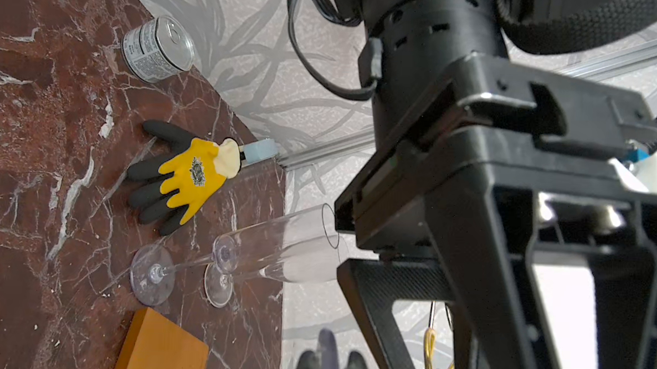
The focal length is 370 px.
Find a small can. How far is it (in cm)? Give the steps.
Pixel: (157, 44)
Edge pixels: (126, 62), (189, 36)
Size in the image = sqrt((189 - 126)^2 + (62 - 36)^2) = 68 px
Real size: about 9.5 cm
Distance = focal length * real size / size in the image = 370 * 9.5 / 68 = 51.7 cm
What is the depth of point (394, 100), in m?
0.14
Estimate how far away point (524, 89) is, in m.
0.10
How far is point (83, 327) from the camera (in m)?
0.37
